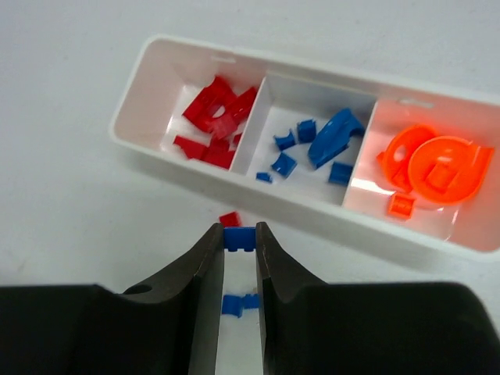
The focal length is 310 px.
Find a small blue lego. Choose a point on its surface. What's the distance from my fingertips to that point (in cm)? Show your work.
Where the fingertips would meet: pixel (240, 229), depth ≈ 14.9 cm
Small blue lego: pixel (285, 164), depth ≈ 25.6 cm
Forward = object depth - fingertip depth = 25.6 - 14.9 = 10.7 cm
Right of the fingertips ≈ 3.3 cm
Down from the fingertips ≈ -4.0 cm
Straight-line distance = √(forward² + right² + down²) = √(10.7² + 3.3² + (-4.0)²) = 11.9 cm
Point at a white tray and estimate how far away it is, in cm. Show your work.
Pixel: (299, 90)
Edge pixels: (297, 226), (327, 66)
Size in pixels = √((327 - 297)² + (226 - 66)²) = 163 px
Real size ≈ 12.5 cm
Distance = focal length · real size / size in pixels = 310 · 12.5 / 163 = 23.8 cm
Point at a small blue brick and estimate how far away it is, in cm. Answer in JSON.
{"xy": [306, 128], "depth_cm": 24.1}
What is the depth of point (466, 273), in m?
0.22
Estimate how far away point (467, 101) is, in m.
0.18
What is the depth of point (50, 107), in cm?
34.9
